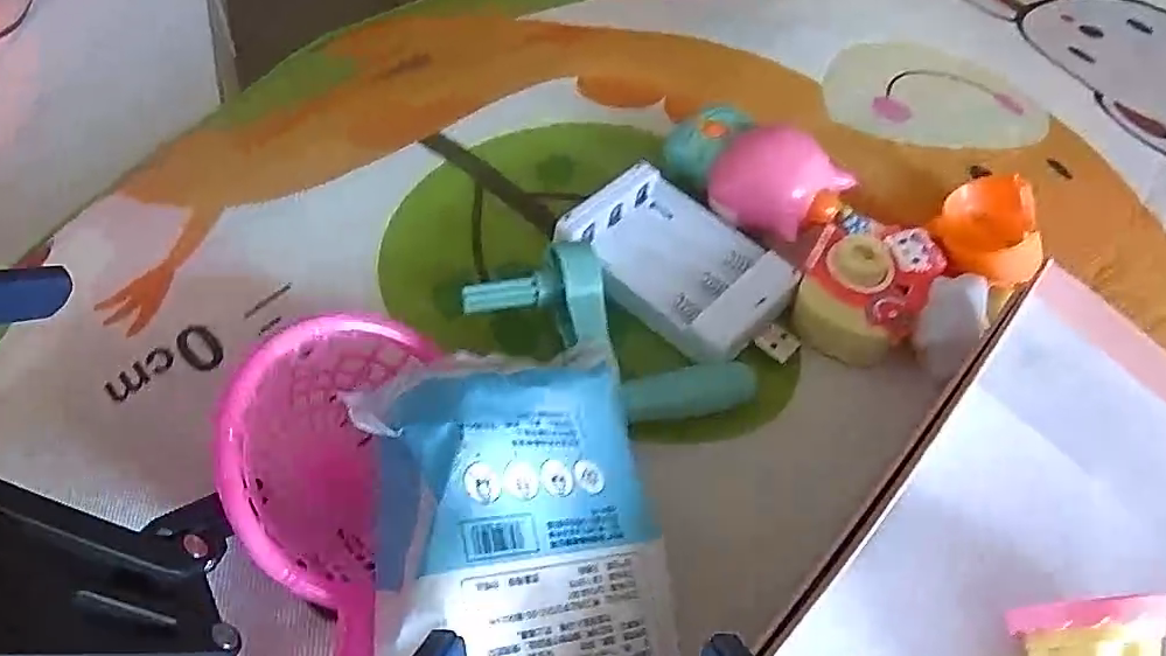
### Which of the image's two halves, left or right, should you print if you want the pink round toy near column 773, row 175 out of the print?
left

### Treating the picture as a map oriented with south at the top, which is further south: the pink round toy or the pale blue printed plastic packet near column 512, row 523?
the pink round toy

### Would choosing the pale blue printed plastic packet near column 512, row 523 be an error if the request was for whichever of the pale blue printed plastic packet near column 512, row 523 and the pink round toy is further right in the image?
yes

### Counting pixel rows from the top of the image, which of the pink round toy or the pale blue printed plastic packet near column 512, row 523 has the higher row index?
the pale blue printed plastic packet

